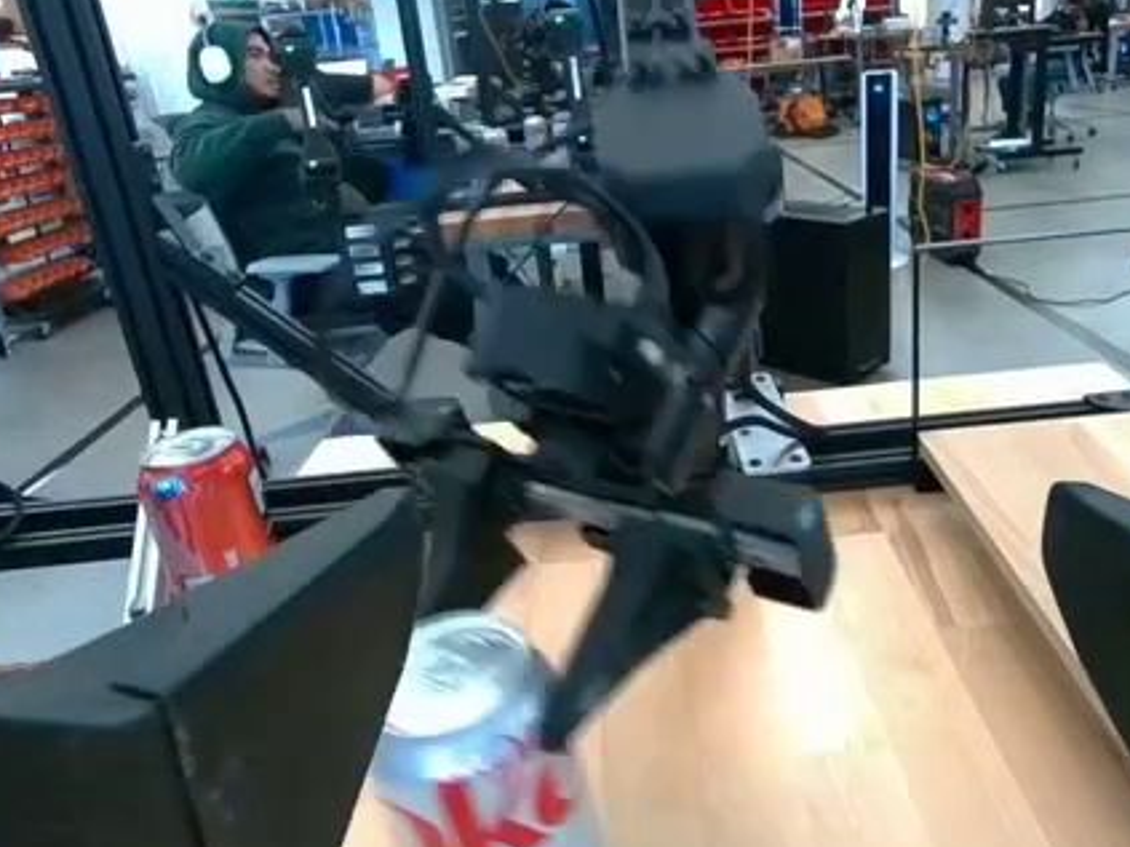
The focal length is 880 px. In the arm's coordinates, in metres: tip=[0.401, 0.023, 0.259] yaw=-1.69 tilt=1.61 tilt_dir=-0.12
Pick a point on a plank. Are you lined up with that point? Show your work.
Plank: at (861, 730)
Going straight down, the gripper lands: below the picture
Error right in the picture ≈ 0.068 m
Error up in the picture ≈ 0.253 m
Picture right, in the arm's axes = (cos(yaw), sin(yaw)) = (cos(-1.69), sin(-1.69)) = (-0.119, -0.993)
Picture up, in the arm's axes = (-sin(yaw), cos(yaw)) = (0.993, -0.119)
Move = error right · picture right + error up · picture up = 0.068 · (-0.119, -0.993) + 0.253 · (0.993, -0.119) = (0.243, -0.098) m
Goal = tip + move = (0.401, 0.023) + (0.243, -0.098) = (0.644, -0.075) m
Distance to move = √(0.243² + (-0.098)²) = 0.262 m
Lined up (within 0.02 m)? 0.262 ≥ 0.02, so no
